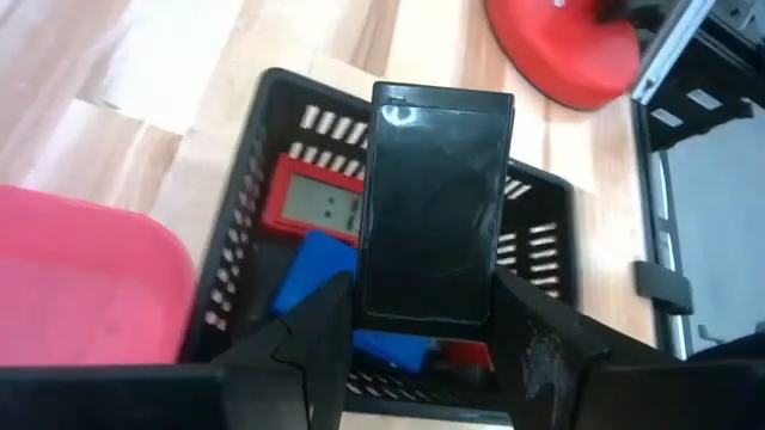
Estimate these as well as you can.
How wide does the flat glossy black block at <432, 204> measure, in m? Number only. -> 0.032
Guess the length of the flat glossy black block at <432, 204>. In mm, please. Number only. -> 59
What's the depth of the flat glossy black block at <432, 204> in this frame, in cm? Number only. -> 9.1
